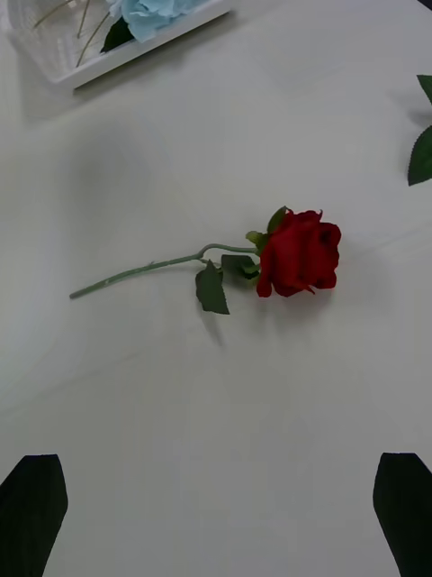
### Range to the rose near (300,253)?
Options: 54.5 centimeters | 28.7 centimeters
28.7 centimeters

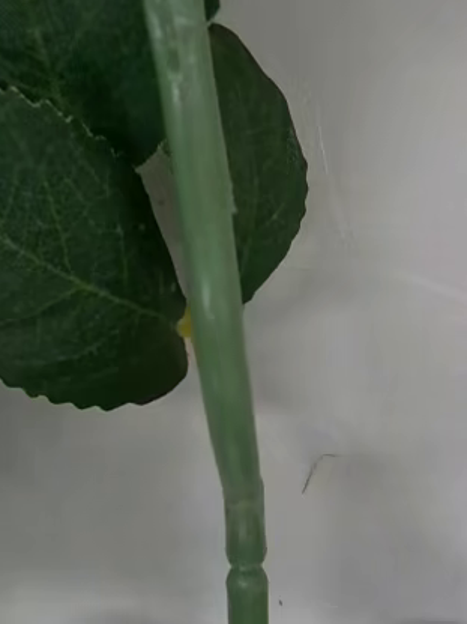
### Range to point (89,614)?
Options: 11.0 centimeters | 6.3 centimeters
11.0 centimeters

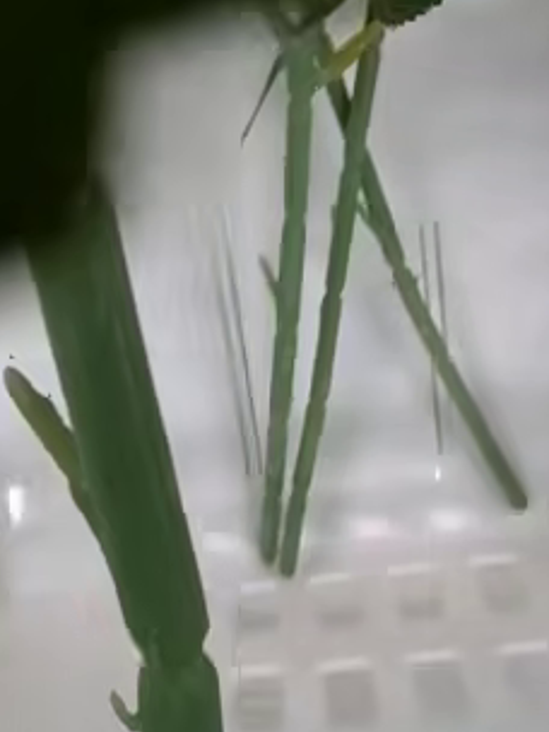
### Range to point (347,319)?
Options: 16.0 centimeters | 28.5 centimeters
28.5 centimeters

